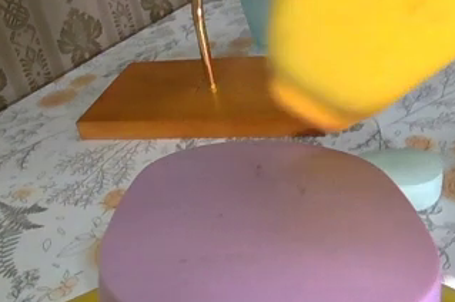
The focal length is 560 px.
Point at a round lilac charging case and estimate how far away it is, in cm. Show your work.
Location: (271, 268)
Edge pixels: (100, 294), (440, 294)
Size in pixels = 440 − 100 = 340 px
True size ≈ 3.4 cm
Depth = focal length × true size ÷ size in pixels = 560 × 3.4 ÷ 340 = 5.6 cm
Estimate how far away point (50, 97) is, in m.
0.574
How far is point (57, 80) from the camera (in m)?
0.610
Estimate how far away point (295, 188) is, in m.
0.071
